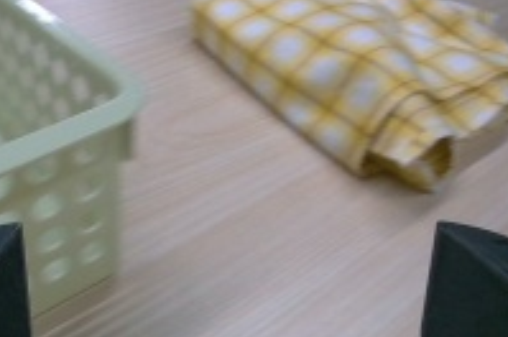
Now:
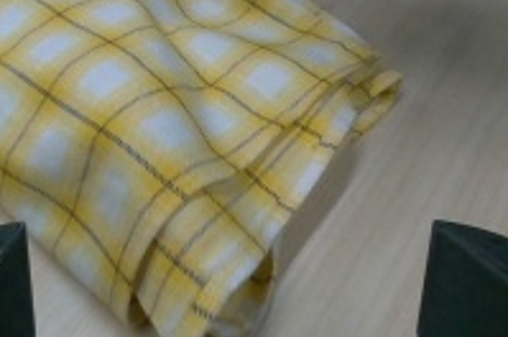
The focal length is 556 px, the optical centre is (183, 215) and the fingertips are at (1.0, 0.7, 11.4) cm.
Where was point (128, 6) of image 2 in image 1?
[372, 10]
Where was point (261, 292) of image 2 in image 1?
[445, 170]
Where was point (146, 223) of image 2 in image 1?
[388, 101]
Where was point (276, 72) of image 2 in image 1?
[467, 60]
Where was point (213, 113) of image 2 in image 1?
[423, 72]
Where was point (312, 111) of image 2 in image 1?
[489, 84]
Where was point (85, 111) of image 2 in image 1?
[351, 48]
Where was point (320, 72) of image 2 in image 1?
[497, 65]
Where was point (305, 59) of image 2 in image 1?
[486, 58]
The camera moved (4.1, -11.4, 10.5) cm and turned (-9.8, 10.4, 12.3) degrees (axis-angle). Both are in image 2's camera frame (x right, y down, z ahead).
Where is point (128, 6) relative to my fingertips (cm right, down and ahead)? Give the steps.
In image 1: (372, 10)
Lens distortion: small
With the camera's turn undone = (372, 10) rotated by (9.8, -10.4, -12.3) degrees = (217, -123)
Disparity in y = -123 - 6 = -129 px
Pixels from centre = -123 - 215 = -338 px
Depth = (focal length * move down - pixels from centre * move ahead) / disparity = (556 * (-11.4) - (-338) * 10.5) / (-129) = (-6338.4 - (-3549)) / (-129) = -2789.4 / (-129) = 21.6 cm
Right of the camera = (x - centre x) * depth / focal length = (128 - 183) * 21.6 / 556 = -2.1 cm
Down from the camera = (y - centre y) * depth / focal length = (6 - 215) * 21.6 / 556 = -8.1 cm
From the fingertips = (right, down, depth) - fingertips = (-2.1, -8.1, 21.6) - (1.0, 0.7, 11.4) = (-3.1, -8.8, 10.2) cm
If I closed now, would that point be between the fingertips? no
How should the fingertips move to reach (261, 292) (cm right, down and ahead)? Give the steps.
In image 1: (445, 170)
Lens distortion: small
With the camera's turn undone = (445, 170) rotated by (9.8, -10.4, -12.3) degrees = (313, 35)
Disparity in y = 35 - 292 = -257 px
Pixels from centre = 35 - 215 = -180 px
Depth = (focal length * move down - pixels from centre * move ahead) / disparity = (556 * (-11.4) - (-180) * 10.5) / (-257) = (-6338.4 - (-1890)) / (-257) = -4448.4 / (-257) = 17.3 cm
Right of the camera = (x - centre x) * depth / focal length = (261 - 183) * 17.3 / 556 = 2.4 cm
Down from the camera = (y - centre y) * depth / focal length = (292 - 215) * 17.3 / 556 = 2.4 cm
From the fingertips = (right, down, depth) - fingertips = (2.4, 2.4, 17.3) - (1.0, 0.7, 11.4) = (1.4, 1.7, 5.9) cm
If I closed now, would that point be between the fingertips? no
